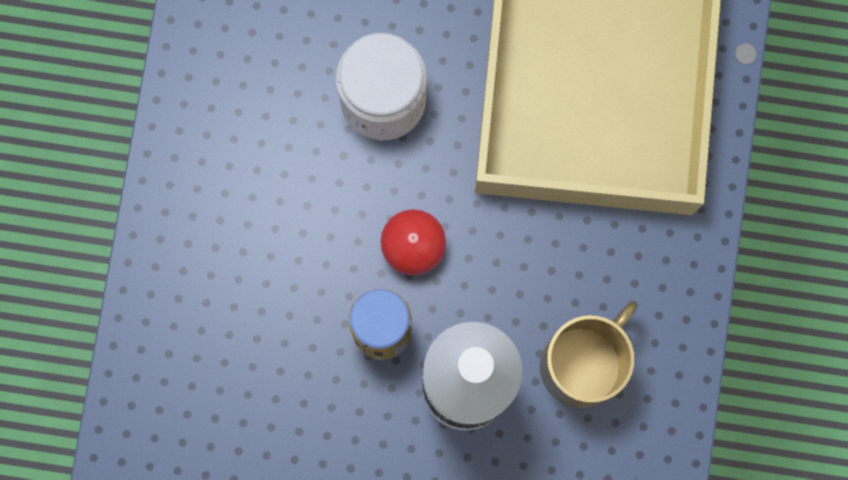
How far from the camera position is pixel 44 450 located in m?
2.780

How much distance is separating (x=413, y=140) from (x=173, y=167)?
249 mm

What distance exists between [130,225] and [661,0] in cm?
59.8

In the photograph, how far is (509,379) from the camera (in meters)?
1.622

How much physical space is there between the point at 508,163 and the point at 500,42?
12.8 cm

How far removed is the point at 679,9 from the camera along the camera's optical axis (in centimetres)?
192.7

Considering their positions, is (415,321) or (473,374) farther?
(415,321)

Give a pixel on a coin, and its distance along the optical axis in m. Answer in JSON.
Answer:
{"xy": [745, 53], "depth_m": 1.922}

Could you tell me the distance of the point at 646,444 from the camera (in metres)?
1.868

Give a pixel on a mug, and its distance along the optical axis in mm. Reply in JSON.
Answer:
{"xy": [588, 359], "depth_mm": 1875}

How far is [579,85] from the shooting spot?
191.5 centimetres

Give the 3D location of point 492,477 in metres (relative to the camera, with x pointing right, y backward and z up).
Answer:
(0.069, -1.862, -0.239)

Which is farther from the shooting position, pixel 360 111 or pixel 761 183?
pixel 761 183

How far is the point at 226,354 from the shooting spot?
6.161 feet

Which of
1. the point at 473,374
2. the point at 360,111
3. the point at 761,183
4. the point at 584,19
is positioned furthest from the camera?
the point at 761,183

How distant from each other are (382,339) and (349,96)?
0.784 ft

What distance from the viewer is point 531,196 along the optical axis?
188.7cm

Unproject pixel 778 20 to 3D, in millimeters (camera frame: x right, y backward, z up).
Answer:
(552, -2877, 342)

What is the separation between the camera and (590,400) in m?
1.759
